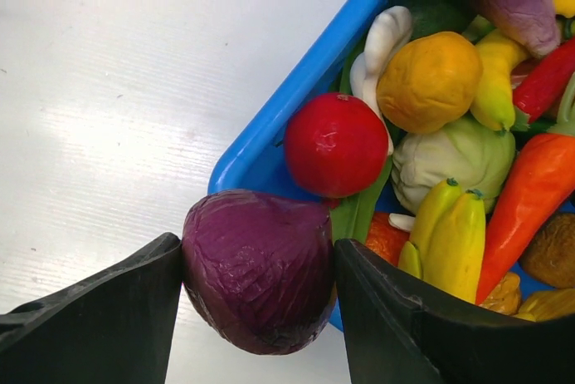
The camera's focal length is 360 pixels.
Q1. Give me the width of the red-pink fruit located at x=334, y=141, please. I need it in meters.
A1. approximately 0.070m

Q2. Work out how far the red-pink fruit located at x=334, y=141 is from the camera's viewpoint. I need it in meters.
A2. approximately 0.233m

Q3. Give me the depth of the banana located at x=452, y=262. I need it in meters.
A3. approximately 0.223m

